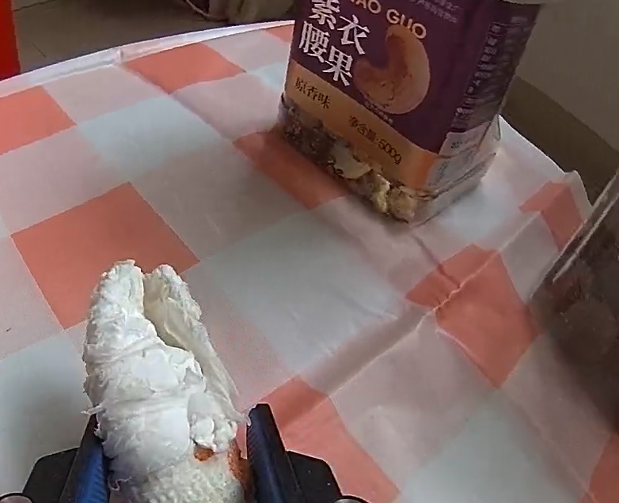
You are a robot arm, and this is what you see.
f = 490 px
I'd like the distance from the camera to the spot at 240,9. A rough figure will do.
Estimated at 99 centimetres.
The spot at 153,326 — depth? A rough figure will do.
11 centimetres or so.
How far away from the viewer does the spot at 545,141 sit? A rough figure will do.
Around 99 centimetres.
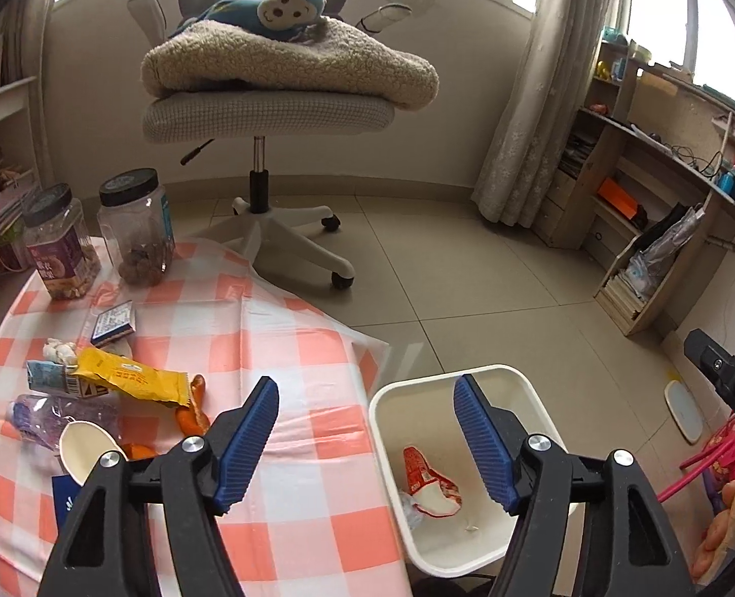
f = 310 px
I'd like the distance from the camera to the spot at 425,416. A rough figure will do.
Estimated at 39 centimetres.
The spot at 521,377 — depth? A rough figure will do.
37 centimetres or so.
How far away from the viewer does the spot at 337,153 sit? A rough figure will do.
Around 120 centimetres.
